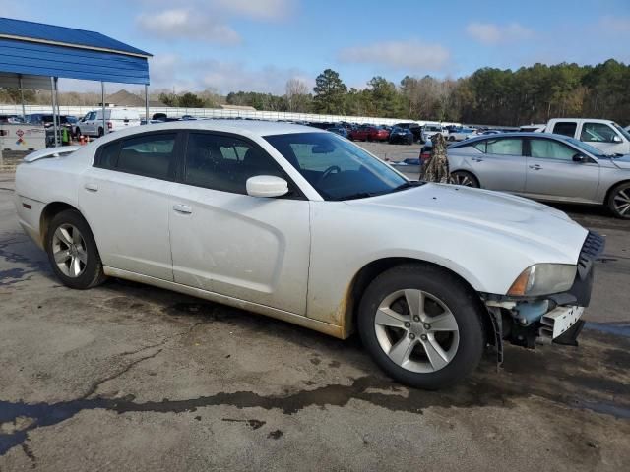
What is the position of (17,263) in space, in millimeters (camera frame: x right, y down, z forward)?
(-3305, 300, 5750)

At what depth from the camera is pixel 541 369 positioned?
137 inches

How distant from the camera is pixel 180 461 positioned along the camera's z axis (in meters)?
2.47

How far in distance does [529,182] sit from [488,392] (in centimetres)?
748

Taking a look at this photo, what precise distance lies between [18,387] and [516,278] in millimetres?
2950

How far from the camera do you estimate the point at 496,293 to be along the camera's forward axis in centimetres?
281

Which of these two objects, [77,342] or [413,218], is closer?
[413,218]

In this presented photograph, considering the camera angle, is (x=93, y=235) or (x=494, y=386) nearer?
(x=494, y=386)

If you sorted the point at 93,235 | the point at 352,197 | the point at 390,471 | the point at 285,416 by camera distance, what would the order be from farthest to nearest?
the point at 93,235 > the point at 352,197 > the point at 285,416 > the point at 390,471

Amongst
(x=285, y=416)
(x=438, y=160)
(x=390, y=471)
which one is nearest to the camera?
(x=390, y=471)

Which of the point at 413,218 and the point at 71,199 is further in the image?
the point at 71,199

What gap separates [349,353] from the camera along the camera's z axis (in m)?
3.65

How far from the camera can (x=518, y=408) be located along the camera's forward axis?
299 centimetres

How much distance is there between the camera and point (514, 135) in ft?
33.2

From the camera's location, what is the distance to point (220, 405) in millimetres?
2949

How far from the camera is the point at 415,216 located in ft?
10.3

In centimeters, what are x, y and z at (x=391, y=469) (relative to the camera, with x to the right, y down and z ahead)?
(36, 110, 243)

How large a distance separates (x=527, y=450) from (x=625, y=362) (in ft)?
5.10

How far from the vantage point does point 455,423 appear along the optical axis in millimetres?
2824

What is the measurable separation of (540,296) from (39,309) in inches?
152

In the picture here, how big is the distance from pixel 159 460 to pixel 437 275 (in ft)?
5.74

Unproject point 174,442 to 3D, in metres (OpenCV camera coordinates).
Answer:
(-0.71, 1.04, 2.62)

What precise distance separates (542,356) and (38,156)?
17.0 feet
